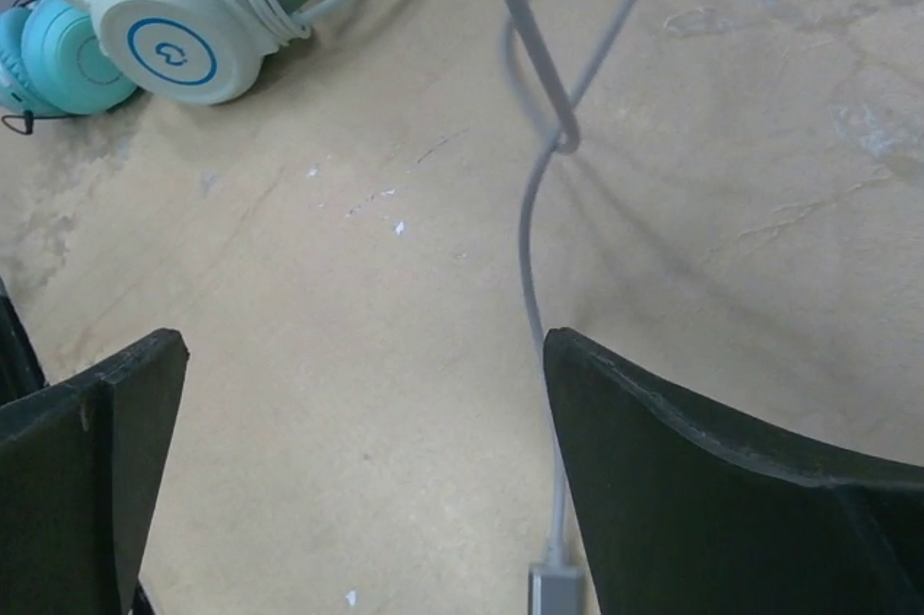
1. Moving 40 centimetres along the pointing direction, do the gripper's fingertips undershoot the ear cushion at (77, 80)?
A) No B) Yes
A
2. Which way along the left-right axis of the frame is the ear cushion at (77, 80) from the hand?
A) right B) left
B
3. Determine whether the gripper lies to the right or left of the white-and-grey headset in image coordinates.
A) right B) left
A
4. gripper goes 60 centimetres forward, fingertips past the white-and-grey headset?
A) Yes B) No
A
